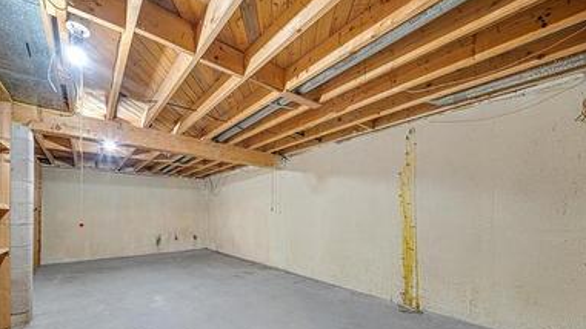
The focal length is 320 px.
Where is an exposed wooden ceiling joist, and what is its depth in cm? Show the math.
Location: (133, 137)
Edges: (13, 116), (274, 162)
Size in the image = √((274 - 13)² + (162 - 116)²) = 265 px
Physical size ≈ 302.1 cm
Distance = focal length · physical size / size in the image = 320 · 302.1 / 265 = 364.8 cm
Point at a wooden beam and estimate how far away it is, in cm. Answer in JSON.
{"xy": [454, 56], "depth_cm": 238.5}
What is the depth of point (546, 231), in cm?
262.6
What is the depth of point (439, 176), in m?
3.334
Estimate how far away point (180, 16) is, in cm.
218.1
